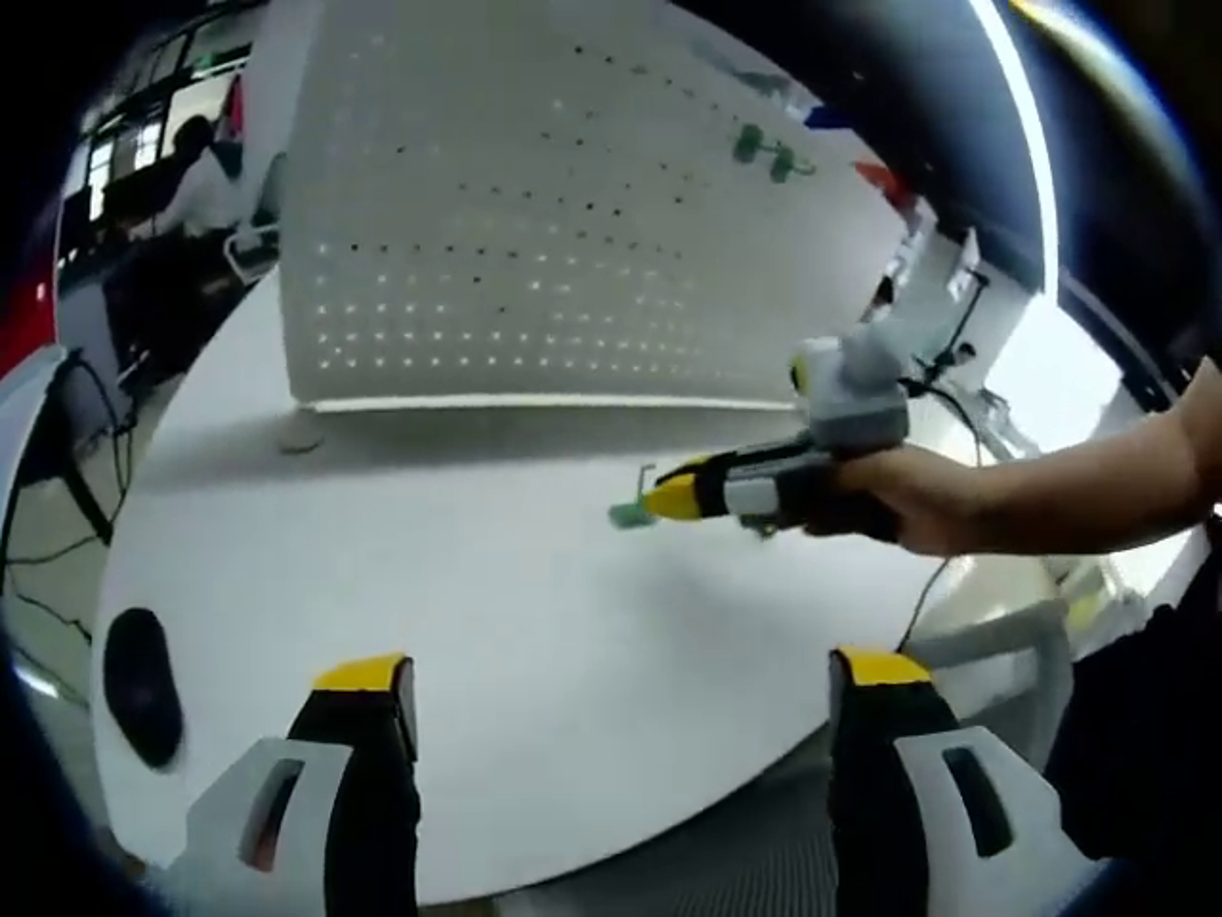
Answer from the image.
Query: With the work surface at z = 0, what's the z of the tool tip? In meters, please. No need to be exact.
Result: 0.12 metres
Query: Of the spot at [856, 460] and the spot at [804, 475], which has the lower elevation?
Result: the spot at [804, 475]
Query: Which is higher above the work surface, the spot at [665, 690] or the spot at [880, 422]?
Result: the spot at [880, 422]
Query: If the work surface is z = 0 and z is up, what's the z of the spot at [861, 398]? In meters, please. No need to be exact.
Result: 0.18 metres
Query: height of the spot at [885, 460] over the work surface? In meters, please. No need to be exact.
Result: 0.16 metres
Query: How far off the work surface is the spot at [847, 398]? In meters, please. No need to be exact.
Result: 0.18 metres
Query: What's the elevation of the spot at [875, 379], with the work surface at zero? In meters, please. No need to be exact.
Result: 0.20 metres
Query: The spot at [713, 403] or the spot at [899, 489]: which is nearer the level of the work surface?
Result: the spot at [713, 403]
